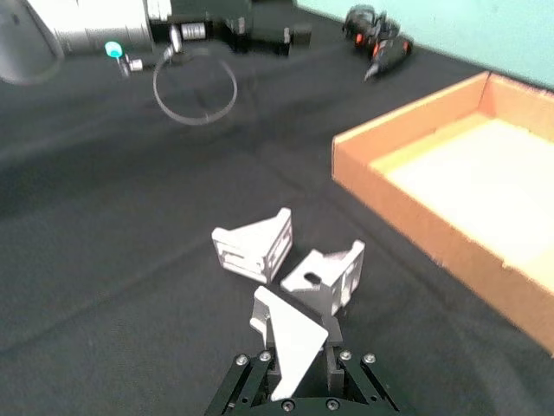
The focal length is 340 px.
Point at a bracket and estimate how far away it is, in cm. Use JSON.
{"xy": [253, 250], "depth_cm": 21.1}
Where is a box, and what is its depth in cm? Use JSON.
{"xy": [454, 166], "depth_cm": 30.7}
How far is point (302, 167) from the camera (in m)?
0.323
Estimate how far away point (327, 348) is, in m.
0.141
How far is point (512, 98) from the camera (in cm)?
33.3
